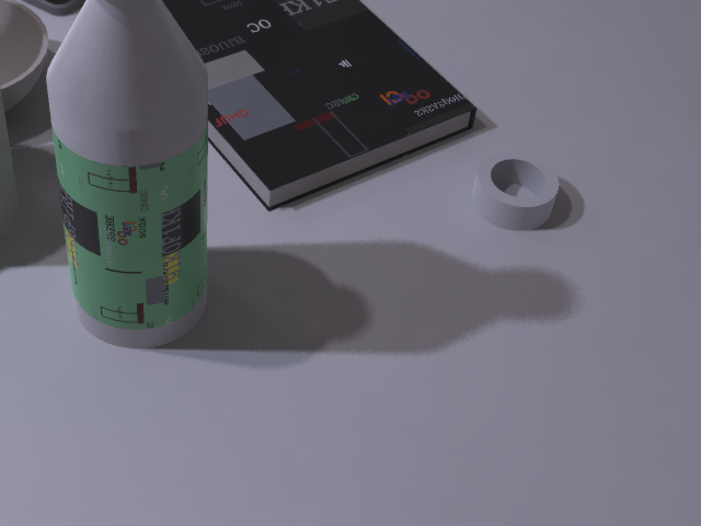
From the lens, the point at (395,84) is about 28 in away.
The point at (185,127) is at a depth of 19 in.
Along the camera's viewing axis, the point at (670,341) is 24 in out.
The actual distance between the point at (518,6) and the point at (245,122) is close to 10 in.
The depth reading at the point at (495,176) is 27 in.
